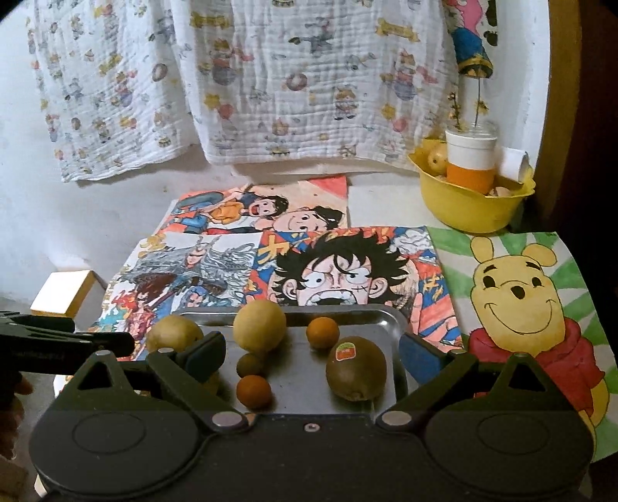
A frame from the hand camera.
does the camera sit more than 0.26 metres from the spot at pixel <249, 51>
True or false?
True
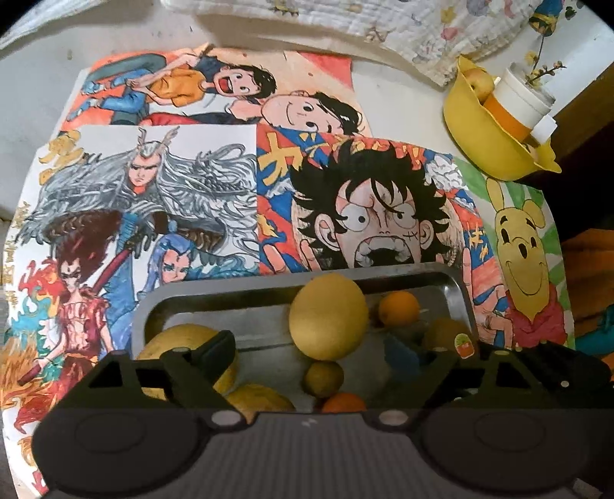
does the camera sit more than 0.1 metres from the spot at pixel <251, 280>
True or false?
True
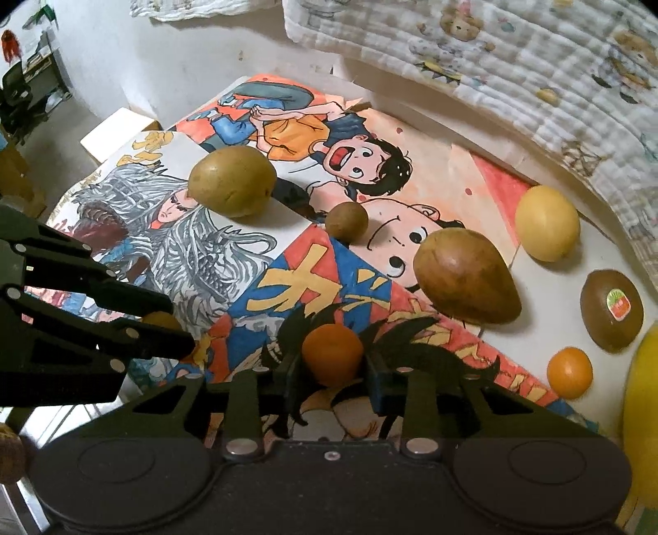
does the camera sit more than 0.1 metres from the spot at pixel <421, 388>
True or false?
False
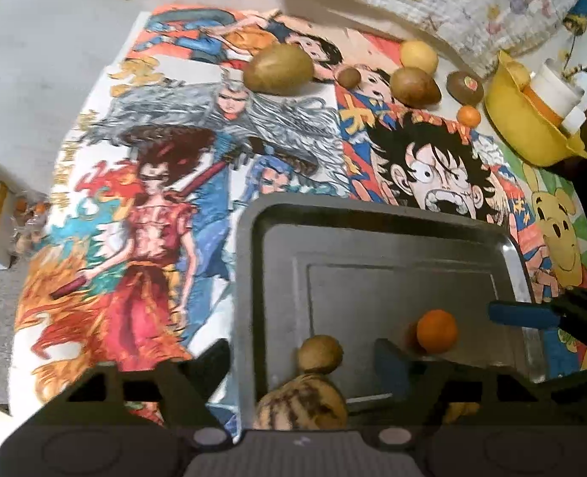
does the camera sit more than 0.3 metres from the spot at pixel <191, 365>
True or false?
False
